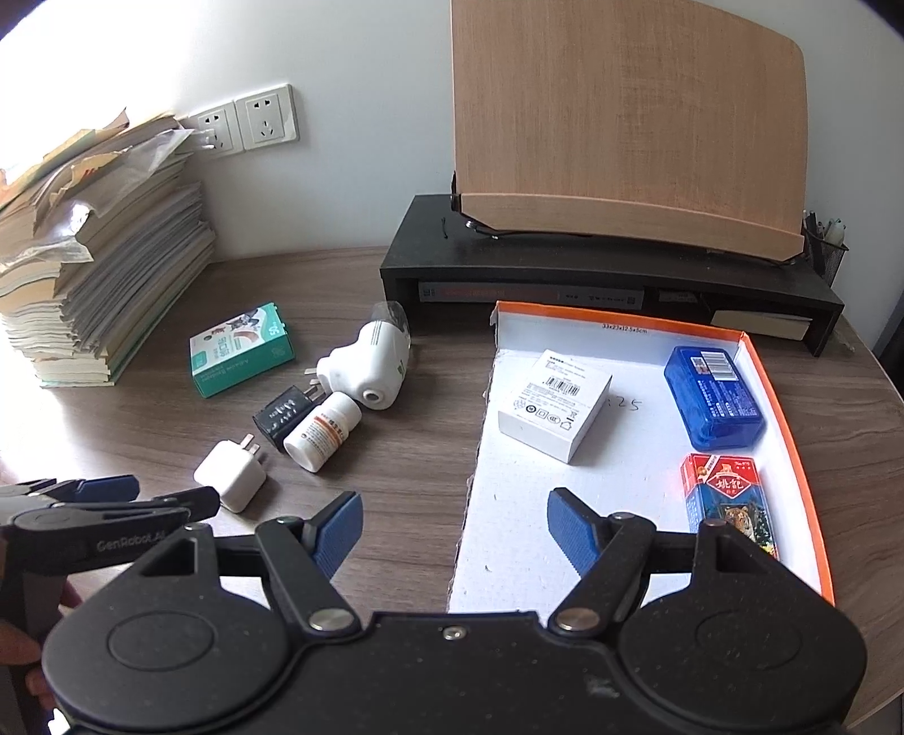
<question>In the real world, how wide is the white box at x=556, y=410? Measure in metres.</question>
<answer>0.062</answer>
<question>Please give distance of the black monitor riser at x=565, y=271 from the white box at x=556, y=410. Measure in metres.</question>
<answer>0.125</answer>
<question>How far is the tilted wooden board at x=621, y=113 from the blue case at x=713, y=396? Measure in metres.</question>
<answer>0.269</answer>
